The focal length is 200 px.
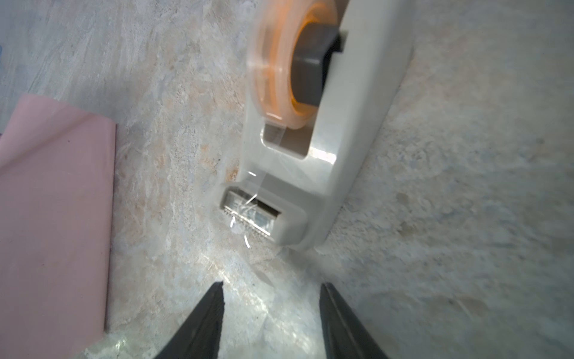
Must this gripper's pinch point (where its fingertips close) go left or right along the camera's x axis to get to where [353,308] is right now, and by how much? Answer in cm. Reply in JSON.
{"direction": "right", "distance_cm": 3.2}

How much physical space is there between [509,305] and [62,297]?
28.1 cm

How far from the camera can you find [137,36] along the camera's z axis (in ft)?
0.69

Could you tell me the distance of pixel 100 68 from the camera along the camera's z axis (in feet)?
0.79

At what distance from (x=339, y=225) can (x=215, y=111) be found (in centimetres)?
11.6

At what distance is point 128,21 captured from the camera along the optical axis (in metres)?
0.22

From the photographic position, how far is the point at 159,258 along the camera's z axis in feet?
0.55

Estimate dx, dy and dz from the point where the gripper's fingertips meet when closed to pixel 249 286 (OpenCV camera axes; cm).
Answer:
(-1.3, 1.3, 3.4)

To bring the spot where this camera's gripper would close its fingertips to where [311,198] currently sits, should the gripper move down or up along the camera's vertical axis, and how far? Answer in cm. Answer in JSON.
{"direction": "up", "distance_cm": 4.3}

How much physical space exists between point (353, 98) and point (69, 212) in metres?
0.23

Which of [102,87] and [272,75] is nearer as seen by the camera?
[272,75]

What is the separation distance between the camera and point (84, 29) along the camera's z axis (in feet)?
0.88

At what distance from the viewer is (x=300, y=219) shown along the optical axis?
0.08 metres

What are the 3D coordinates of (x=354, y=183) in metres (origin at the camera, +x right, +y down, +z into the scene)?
(0.043, 0.002, 0.105)

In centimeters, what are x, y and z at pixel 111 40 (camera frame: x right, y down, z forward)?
(-18.5, -15.2, 23.3)

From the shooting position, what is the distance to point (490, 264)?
80 millimetres

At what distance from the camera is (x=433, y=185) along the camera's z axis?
0.297ft

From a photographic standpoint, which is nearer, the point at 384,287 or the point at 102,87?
the point at 384,287

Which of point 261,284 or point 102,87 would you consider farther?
point 102,87

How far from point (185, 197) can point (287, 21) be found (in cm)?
13.6

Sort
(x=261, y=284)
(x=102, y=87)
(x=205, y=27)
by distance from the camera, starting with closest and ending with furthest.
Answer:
(x=261, y=284), (x=205, y=27), (x=102, y=87)

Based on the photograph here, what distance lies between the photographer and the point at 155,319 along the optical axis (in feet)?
0.54

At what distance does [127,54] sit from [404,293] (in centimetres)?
30.3

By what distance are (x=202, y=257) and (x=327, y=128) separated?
123mm

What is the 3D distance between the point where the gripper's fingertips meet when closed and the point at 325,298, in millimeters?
27

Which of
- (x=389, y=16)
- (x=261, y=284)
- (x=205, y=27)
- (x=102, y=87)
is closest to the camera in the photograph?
(x=389, y=16)

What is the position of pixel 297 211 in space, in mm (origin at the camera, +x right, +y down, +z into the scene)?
(11, 13, 85)
